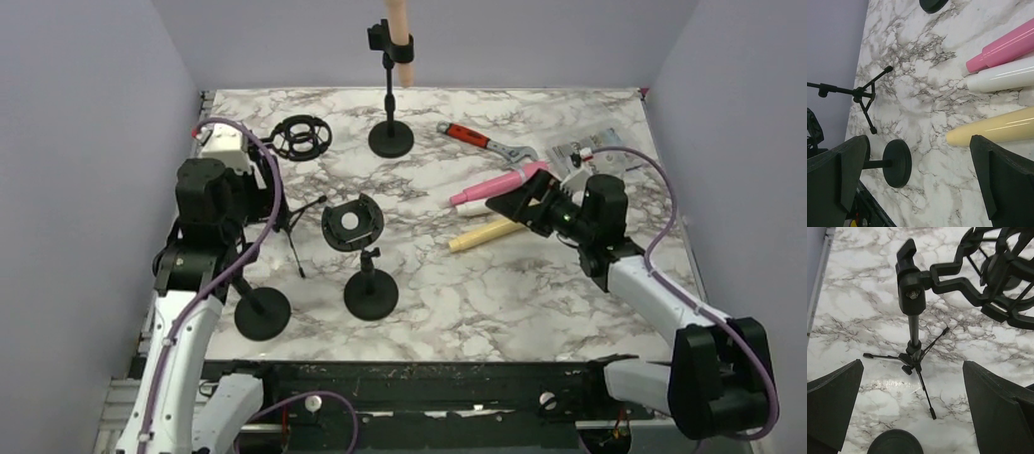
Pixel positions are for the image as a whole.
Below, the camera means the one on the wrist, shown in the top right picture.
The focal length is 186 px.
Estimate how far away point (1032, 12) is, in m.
0.235
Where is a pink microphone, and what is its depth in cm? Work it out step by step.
Location: (1028, 38)
Edge pixels: (1017, 27), (1031, 51)
Size in pixels = sqrt((1031 - 1017)^2 + (51 - 27)^2) = 28 px
Real size ≈ 3.3 cm
Depth = focal length * real size / size in pixels = 186 * 3.3 / 28 = 21.9 cm
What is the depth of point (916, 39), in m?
0.440
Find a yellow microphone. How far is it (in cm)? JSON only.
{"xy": [1014, 125], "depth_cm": 20.5}
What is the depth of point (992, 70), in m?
0.239
